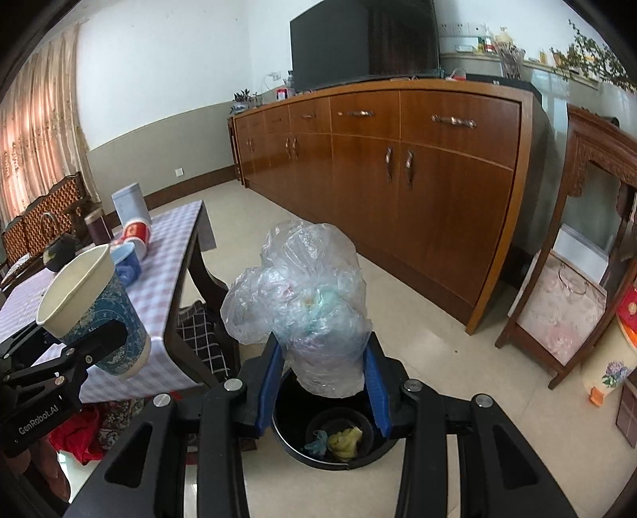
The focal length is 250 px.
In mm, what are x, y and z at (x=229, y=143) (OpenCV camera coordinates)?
(-1040, -1492, 2362)

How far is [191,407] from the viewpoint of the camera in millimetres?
67

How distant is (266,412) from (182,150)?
113.89 inches

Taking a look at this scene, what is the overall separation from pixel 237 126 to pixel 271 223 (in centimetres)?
117.2

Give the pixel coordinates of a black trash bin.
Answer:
(295,442)

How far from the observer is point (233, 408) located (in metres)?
0.068

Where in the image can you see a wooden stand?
(536, 287)

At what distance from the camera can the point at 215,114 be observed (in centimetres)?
208.9

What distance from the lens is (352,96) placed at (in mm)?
722

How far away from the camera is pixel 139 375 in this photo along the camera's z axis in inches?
8.92

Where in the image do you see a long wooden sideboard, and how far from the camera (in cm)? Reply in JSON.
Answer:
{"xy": [398, 167], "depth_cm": 72.4}

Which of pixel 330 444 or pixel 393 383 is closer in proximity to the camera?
pixel 393 383

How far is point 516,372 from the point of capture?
555mm

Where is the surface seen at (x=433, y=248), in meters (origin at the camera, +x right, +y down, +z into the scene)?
(0.369, -0.087, 0.741)

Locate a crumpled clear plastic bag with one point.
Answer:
(307, 303)

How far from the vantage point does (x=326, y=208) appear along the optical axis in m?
1.212

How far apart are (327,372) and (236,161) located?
2.834 meters

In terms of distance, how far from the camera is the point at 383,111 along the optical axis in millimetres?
655

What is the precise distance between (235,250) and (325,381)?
4.189ft

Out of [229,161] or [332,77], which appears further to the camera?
[229,161]

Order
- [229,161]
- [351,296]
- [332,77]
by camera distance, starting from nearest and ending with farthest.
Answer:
[351,296] < [332,77] < [229,161]
